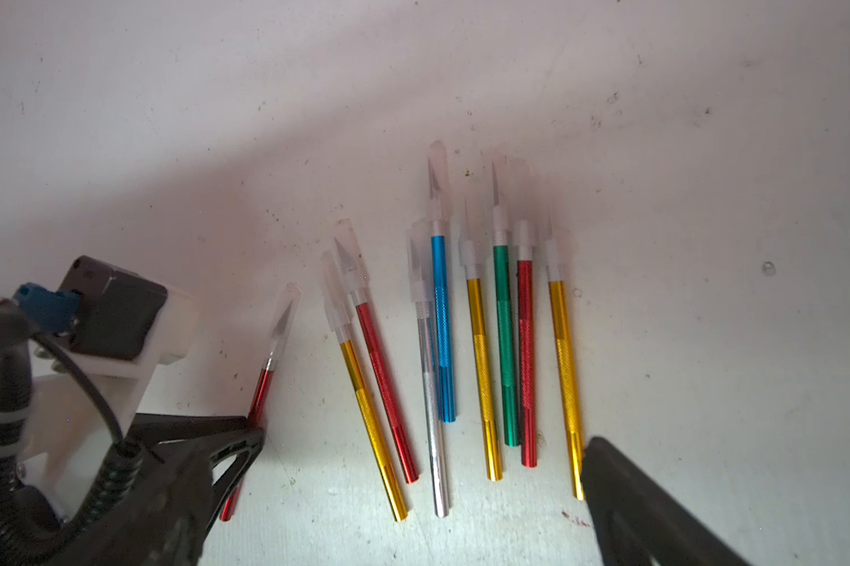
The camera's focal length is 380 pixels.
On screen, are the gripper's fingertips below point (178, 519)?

No.

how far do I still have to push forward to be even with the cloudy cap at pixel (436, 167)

16.5 centimetres.

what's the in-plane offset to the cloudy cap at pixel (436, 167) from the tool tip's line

2.1 centimetres right, 2.2 centimetres up.

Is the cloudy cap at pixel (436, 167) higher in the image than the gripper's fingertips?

Yes.

